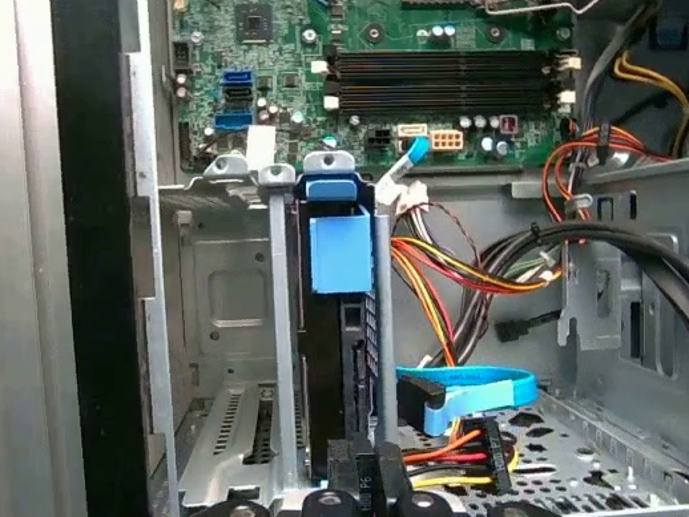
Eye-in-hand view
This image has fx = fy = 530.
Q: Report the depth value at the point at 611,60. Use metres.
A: 0.324 m
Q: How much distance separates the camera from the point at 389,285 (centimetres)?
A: 19.6 cm
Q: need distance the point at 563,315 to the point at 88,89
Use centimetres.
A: 26.2 cm
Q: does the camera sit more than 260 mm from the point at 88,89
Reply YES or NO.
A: NO
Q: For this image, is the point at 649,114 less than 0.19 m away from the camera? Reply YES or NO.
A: NO
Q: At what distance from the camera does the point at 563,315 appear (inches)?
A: 11.8 in
